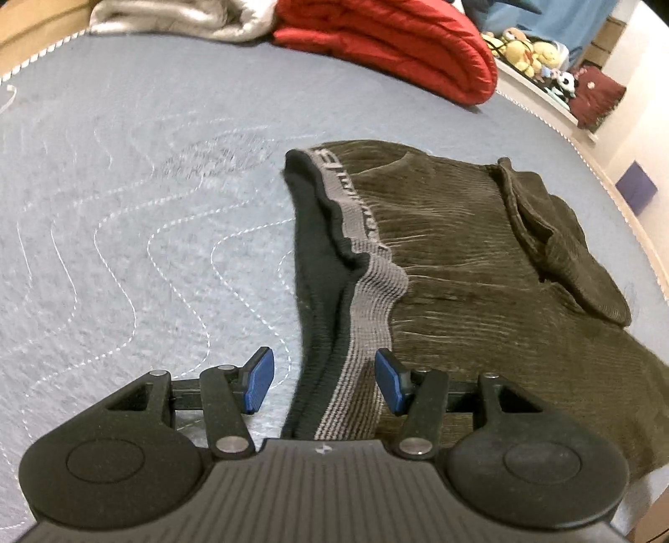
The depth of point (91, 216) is 8.5 inches.
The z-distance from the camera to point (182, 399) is 3.5 inches.
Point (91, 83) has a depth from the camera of 13.2 inches.
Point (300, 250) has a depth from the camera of 9.7 inches.
